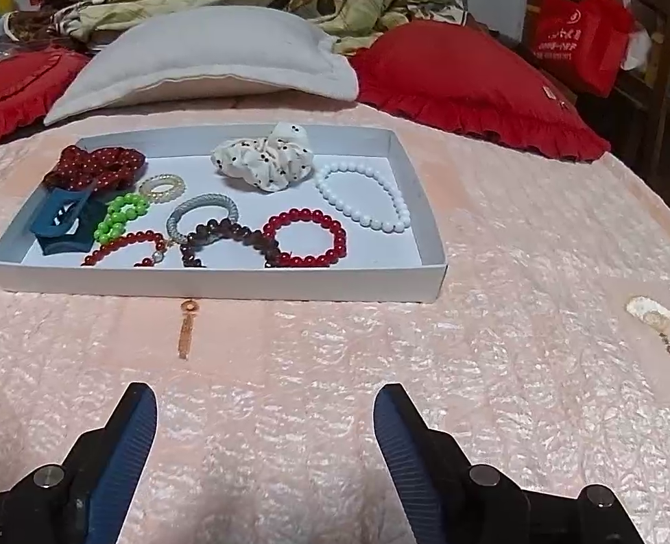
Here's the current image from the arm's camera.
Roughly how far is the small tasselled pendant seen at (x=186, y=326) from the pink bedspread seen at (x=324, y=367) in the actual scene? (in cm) about 9.1 cm
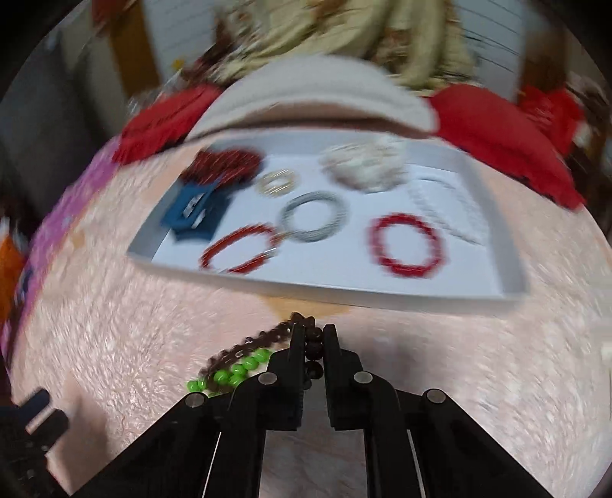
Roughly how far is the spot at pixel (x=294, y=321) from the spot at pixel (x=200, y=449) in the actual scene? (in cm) about 10.6 cm
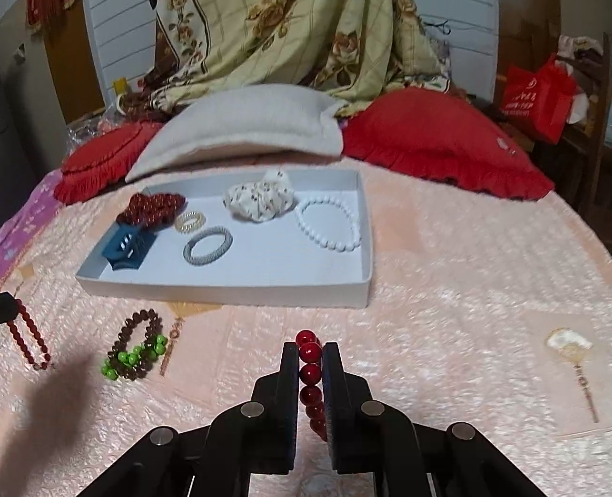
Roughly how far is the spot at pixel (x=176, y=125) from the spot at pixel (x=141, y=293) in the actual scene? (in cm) about 38.6 cm
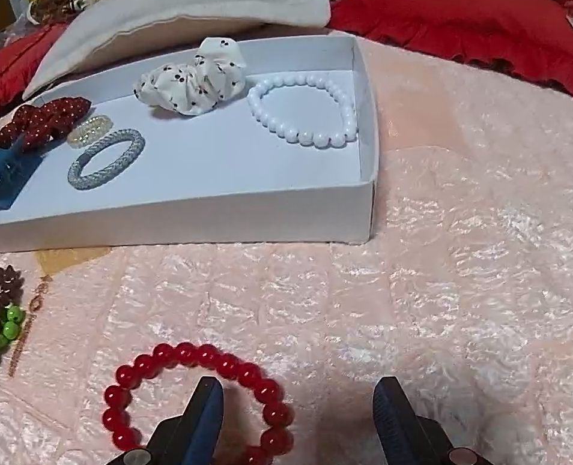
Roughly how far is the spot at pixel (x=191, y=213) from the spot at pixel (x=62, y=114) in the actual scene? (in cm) about 23.6 cm
